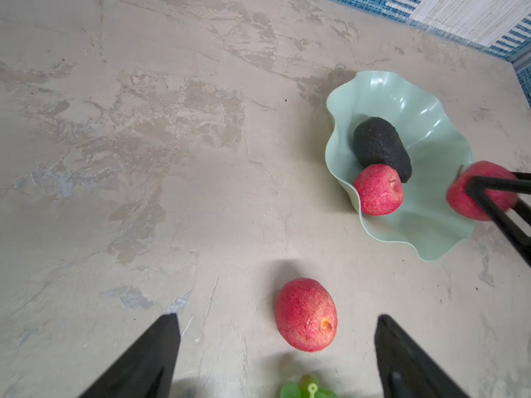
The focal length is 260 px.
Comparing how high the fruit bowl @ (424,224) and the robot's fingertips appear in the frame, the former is higher.
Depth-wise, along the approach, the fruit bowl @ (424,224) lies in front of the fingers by 204 mm.
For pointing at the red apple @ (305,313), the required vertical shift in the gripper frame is down.
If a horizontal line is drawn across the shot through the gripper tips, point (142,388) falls below it.
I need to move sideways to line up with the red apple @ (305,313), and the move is 28 mm to the right.
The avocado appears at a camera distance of 314 mm.
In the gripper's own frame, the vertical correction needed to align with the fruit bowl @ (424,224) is 99 mm down.
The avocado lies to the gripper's right.
